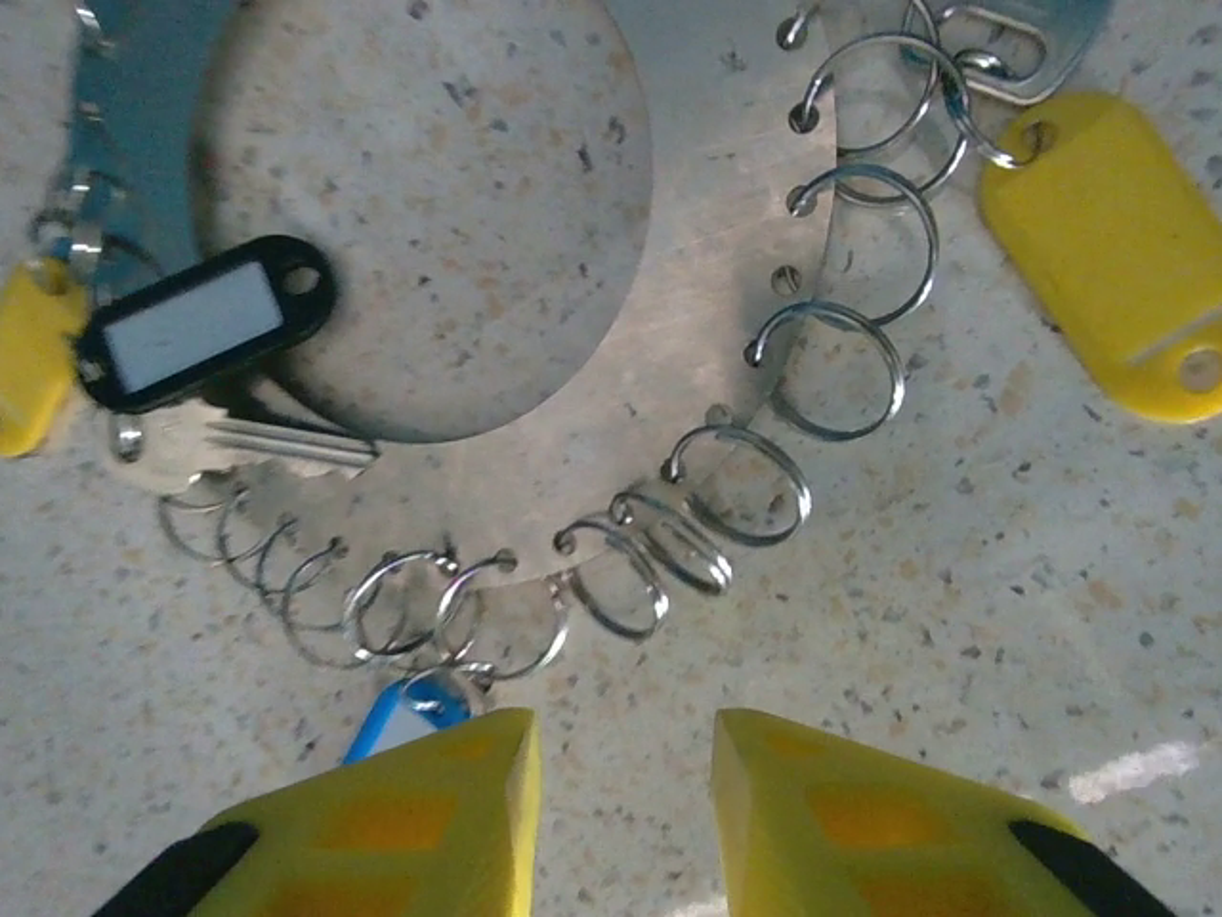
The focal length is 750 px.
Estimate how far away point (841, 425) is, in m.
0.117
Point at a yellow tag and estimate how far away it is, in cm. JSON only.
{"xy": [44, 310], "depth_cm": 15.3}
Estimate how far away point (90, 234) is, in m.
0.141
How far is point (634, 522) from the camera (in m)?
0.129
